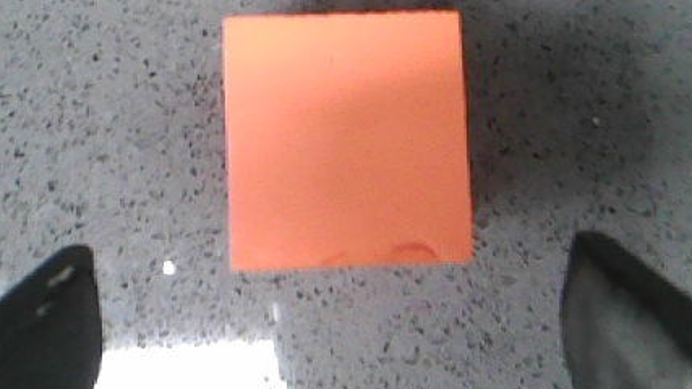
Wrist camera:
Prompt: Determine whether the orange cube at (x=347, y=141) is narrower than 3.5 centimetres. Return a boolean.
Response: false

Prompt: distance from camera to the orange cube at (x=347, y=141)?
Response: The camera is 19.5 centimetres from the orange cube at (x=347, y=141).

